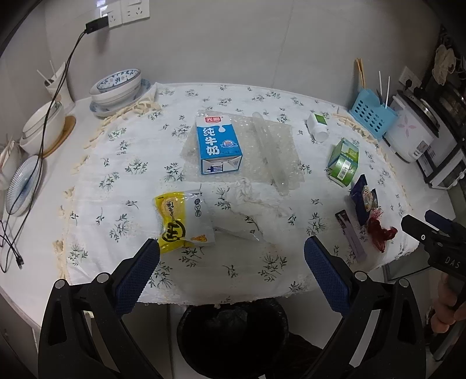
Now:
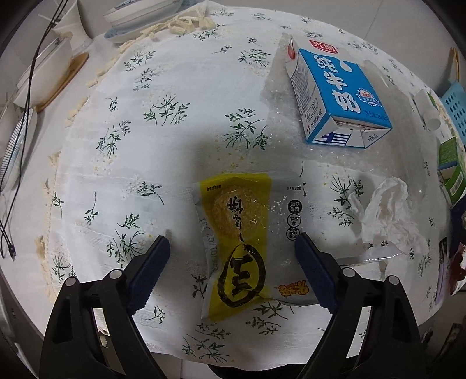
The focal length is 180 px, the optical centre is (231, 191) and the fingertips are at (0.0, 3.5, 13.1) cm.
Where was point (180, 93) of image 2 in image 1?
[142, 157]
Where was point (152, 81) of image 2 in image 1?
[127, 149]
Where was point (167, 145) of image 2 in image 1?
[138, 183]
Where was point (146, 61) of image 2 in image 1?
[121, 135]
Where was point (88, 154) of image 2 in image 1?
[94, 190]
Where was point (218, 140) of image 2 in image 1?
[161, 179]
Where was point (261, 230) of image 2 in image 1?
[182, 212]
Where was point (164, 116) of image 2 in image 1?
[136, 169]
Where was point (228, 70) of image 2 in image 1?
[166, 142]
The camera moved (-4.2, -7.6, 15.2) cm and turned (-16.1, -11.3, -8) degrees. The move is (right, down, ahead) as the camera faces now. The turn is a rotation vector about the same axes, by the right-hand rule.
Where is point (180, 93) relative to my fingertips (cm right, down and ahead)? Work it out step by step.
In image 1: (142, 157)
Lens distortion: too large to triangulate
Depth ~ 15.5 cm
Right of the camera ~ -5.1 cm
Down from the camera ~ -9.8 cm
Offset = (right, down, depth) - fingertips = (-5.1, -9.8, 15.5) - (0.0, 3.5, 13.1) = (-5.1, -13.3, 2.4) cm
Between the fingers? no
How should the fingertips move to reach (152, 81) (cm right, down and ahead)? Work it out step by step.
In image 1: (127, 149)
Lens distortion: too large to triangulate
Depth ~ 16.2 cm
Right of the camera ~ -9.0 cm
Down from the camera ~ -12.6 cm
Offset = (right, down, depth) - fingertips = (-9.0, -12.6, 16.2) - (0.0, 3.5, 13.1) = (-9.0, -16.1, 3.1) cm
Between the fingers? no
